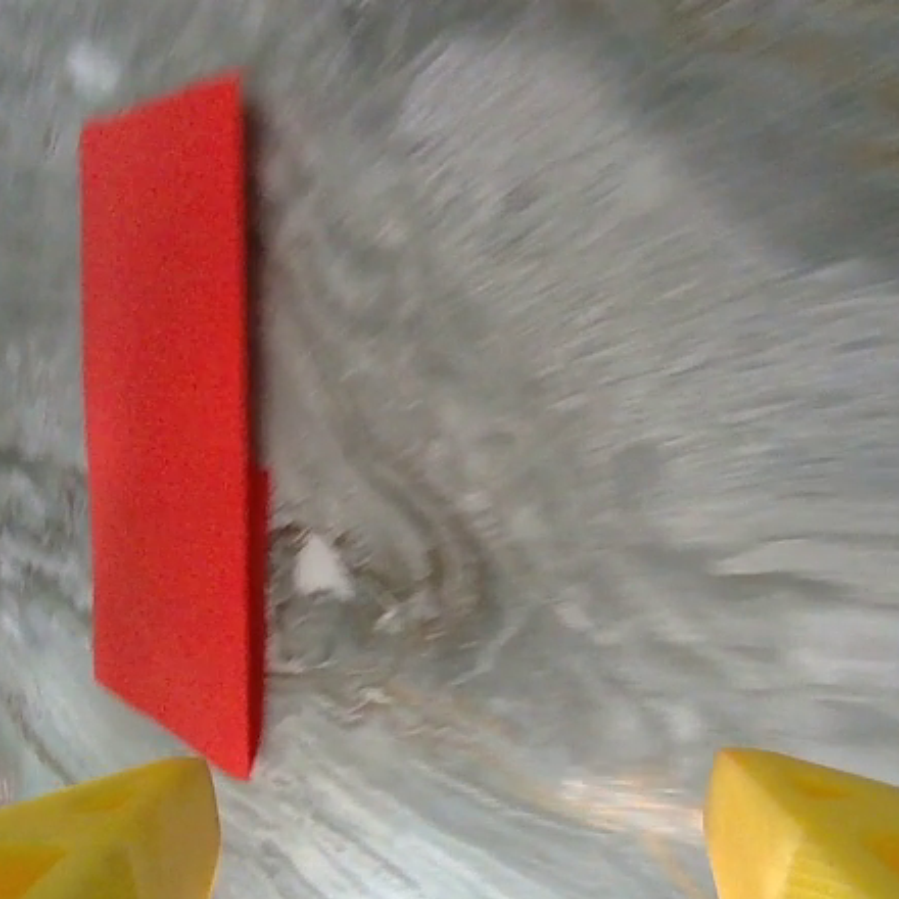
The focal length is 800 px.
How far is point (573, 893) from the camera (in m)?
0.181
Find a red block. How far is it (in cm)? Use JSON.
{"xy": [176, 481], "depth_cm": 24.8}
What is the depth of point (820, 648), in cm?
14.2
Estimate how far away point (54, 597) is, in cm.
31.4
